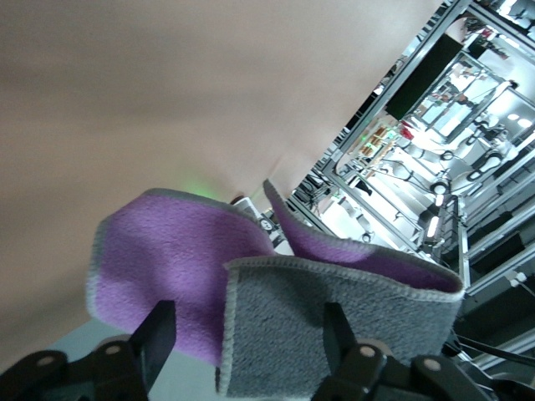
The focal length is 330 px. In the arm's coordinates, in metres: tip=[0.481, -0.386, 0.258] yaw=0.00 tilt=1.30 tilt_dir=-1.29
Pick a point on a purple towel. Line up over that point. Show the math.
Purple towel: pixel (164, 246)
Where the gripper would land: (249, 326)
Error right in the picture ≈ -0.004 m
Error up in the picture ≈ -0.003 m
Picture right, in the arm's axes = (cos(yaw), sin(yaw)) = (cos(0.00), sin(0.00)) = (1.000, 0.000)
Picture up, in the arm's axes = (-sin(yaw), cos(yaw)) = (0.000, 1.000)
Move = error right * picture right + error up * picture up = -0.004 * (1.000, 0.000) + (-0.003) * (0.000, 1.000) = (-0.004, -0.003) m
Target = tip + move = (0.481, -0.386) + (-0.004, -0.003) = (0.477, -0.389) m
Distance to move = sqrt((-0.004)^2 + (-0.003)^2) = 0.005 m
Already lined up (within 0.02 m)? 0.005 < 0.02, so yes
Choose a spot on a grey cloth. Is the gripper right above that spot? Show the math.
Grey cloth: pixel (277, 294)
Where the gripper would land: (249, 326)
Error right in the picture ≈ 0.021 m
Error up in the picture ≈ 0.009 m
Picture right, in the arm's axes = (cos(yaw), sin(yaw)) = (cos(0.00), sin(0.00)) = (1.000, 0.000)
Picture up, in the arm's axes = (-sin(yaw), cos(yaw)) = (0.000, 1.000)
Move = error right * picture right + error up * picture up = 0.021 * (1.000, 0.000) + 0.009 * (0.000, 1.000) = (0.021, 0.009) m
Target = tip + move = (0.481, -0.386) + (0.021, 0.009) = (0.502, -0.377) m
Distance to move = sqrt(0.021^2 + 0.009^2) = 0.023 m
Lined up (within 0.02 m)? 0.023 >= 0.02, so no
